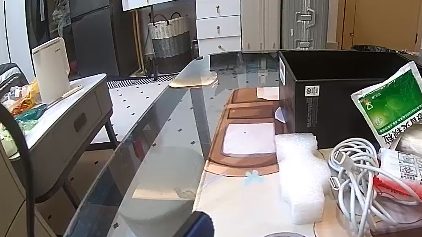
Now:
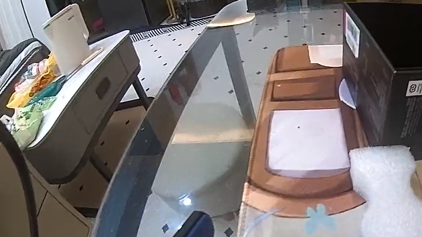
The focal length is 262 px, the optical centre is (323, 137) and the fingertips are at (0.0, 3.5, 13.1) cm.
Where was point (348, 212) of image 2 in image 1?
[273, 174]
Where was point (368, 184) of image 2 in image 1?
[283, 151]
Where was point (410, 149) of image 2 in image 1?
[316, 136]
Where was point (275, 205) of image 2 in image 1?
[225, 171]
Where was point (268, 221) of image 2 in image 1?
[220, 179]
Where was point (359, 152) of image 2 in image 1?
[280, 136]
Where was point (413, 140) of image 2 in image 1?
[318, 131]
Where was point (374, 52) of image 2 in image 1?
[289, 75]
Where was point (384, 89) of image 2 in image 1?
[293, 95]
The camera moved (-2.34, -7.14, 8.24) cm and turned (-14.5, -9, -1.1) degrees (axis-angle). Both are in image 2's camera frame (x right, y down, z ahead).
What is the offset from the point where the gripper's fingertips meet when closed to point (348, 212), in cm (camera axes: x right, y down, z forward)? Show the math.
Same point in image 1: (273, 174)
Lens distortion: small
Without the rotation = (273, 174) rotated by (14.5, 9, 1.1) degrees = (315, 107)
Shift in y = 107 - 212 = -105 px
Pixels from centre = 107 - 137 = -30 px
Depth = (focal length * move down - pixels from centre * move ahead) / shift = (262 * (-7.14) - (-30) * 8.24) / (-105) = (-1870.68 - (-247.2)) / (-105) = -1623.48 / (-105) = 15.5 cm
Right of the camera: about 1.5 cm
Down from the camera: about 4.6 cm
Offset = (right, down, depth) - fingertips = (1.5, 4.6, 15.5) - (0.0, 3.5, 13.1) = (1.5, 1.1, 2.4) cm
Between the fingers? no
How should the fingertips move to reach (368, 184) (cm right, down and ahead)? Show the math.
Same point in image 1: (283, 151)
Lens distortion: small
Without the rotation = (283, 151) rotated by (14.5, 9, 1.1) degrees = (325, 84)
Shift in y = 84 - 184 = -100 px
Pixels from centre = 84 - 137 = -53 px
Depth = (focal length * move down - pixels from centre * move ahead) / shift = (262 * (-7.14) - (-53) * 8.24) / (-100) = (-1870.68 - (-436.72)) / (-100) = -1433.96 / (-100) = 14.3 cm
Right of the camera = (x - centre x) * depth / focal length = (368 - 323) * 14.3 / 262 = 2.5 cm
Down from the camera = (y - centre y) * depth / focal length = (184 - 137) * 14.3 / 262 = 2.6 cm
Offset = (right, down, depth) - fingertips = (2.5, 2.6, 14.3) - (0.0, 3.5, 13.1) = (2.5, -0.9, 1.2) cm
Between the fingers? maybe
